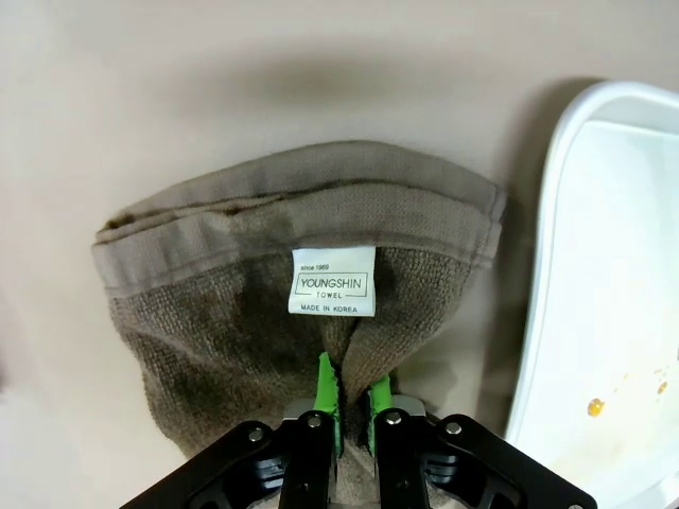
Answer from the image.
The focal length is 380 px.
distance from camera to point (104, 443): 7 inches
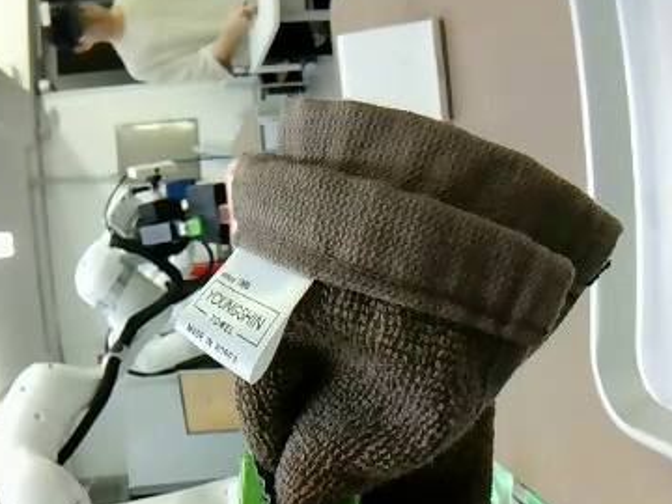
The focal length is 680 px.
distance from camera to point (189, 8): 91 inches
